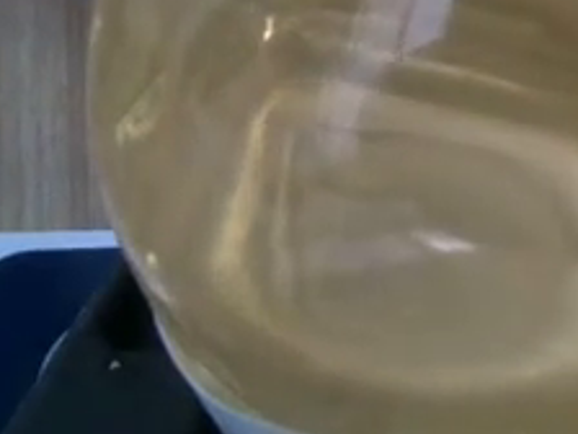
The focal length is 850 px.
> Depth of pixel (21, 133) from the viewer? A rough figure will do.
It's 0.22 m away.
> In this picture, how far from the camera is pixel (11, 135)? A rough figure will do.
Its depth is about 0.22 m.
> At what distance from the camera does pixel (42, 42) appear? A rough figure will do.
It's 0.23 m away.
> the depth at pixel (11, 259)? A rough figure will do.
0.15 m from the camera.
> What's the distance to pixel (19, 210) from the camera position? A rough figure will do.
0.22 m.
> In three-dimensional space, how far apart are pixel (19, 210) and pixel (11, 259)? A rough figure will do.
I'd say 0.06 m.
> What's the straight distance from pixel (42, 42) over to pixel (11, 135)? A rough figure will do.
About 0.03 m apart.
